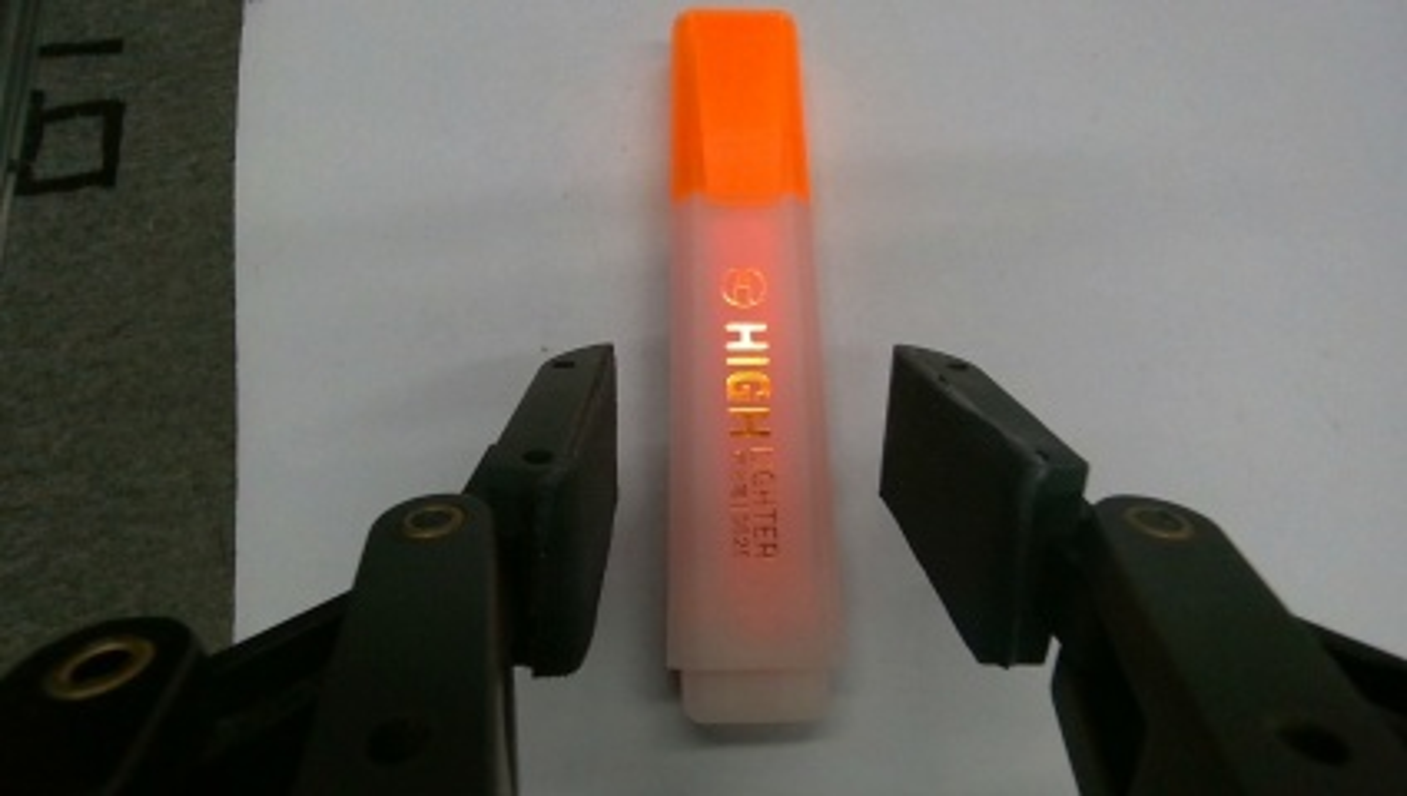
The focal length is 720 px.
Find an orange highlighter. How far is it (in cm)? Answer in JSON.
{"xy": [754, 585], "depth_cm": 11.2}
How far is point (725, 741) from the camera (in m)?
0.11
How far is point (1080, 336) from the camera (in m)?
0.13
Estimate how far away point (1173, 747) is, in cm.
5.2
